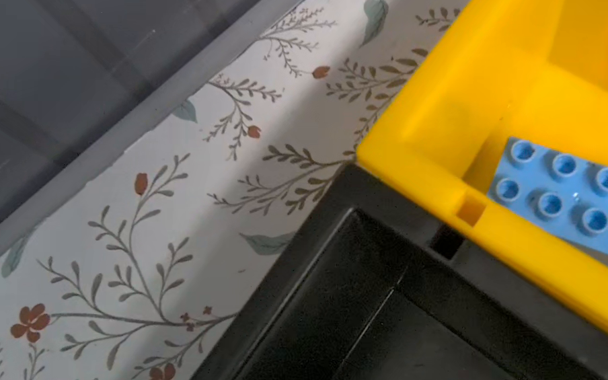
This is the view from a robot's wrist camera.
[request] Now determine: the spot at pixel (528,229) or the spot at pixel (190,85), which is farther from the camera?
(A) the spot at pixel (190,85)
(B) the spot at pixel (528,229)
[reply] A
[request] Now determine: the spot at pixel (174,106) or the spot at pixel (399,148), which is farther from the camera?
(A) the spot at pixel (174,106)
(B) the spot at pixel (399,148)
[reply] A
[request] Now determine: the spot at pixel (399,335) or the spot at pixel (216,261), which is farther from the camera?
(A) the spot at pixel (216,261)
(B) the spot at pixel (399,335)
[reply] A
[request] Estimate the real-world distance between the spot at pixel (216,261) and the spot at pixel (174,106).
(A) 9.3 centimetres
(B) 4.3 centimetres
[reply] A
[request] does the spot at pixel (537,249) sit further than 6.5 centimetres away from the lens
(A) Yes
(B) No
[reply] A
